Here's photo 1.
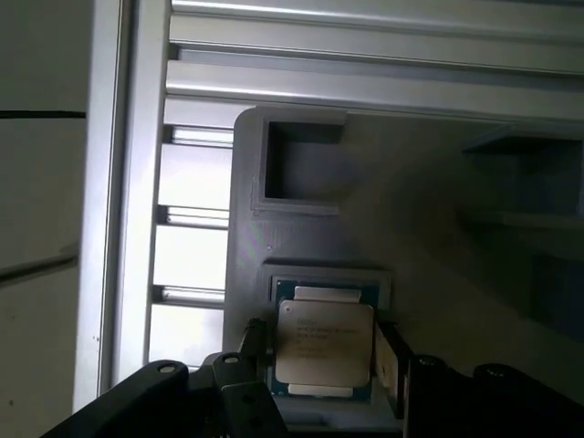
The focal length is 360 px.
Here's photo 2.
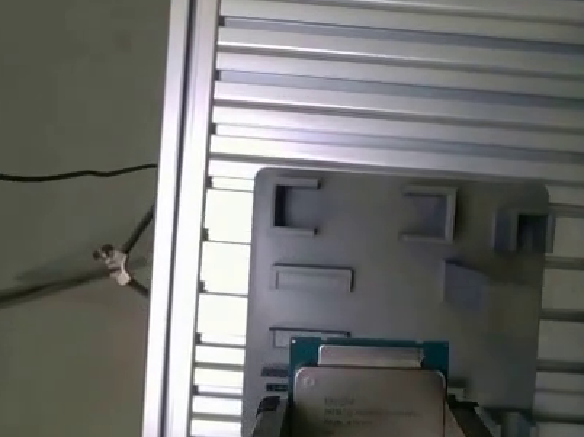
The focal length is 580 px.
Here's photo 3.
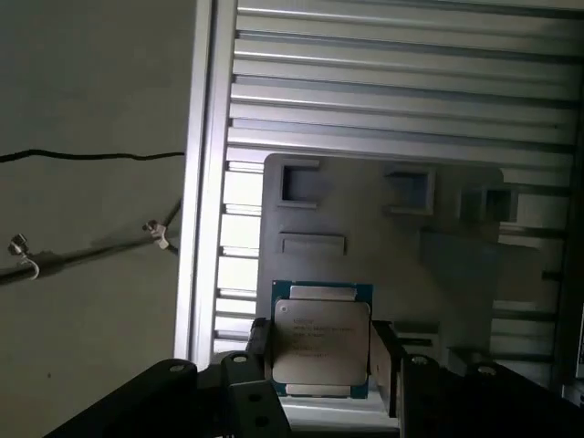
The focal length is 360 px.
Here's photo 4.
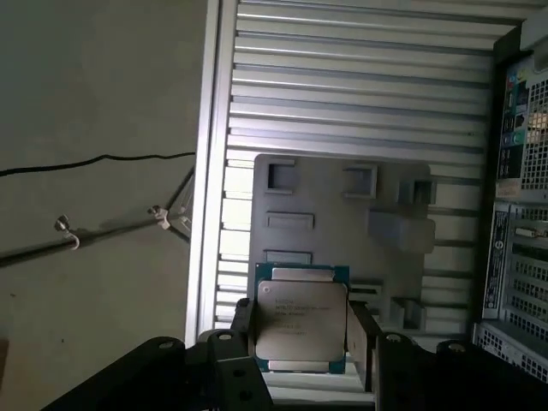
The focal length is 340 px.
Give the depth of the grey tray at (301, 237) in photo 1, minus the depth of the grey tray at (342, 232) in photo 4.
-250mm
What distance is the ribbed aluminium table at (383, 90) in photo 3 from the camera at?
Around 329mm
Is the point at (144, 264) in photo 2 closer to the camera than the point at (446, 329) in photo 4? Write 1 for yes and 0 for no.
0
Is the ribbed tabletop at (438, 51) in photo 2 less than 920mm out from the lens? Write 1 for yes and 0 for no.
1
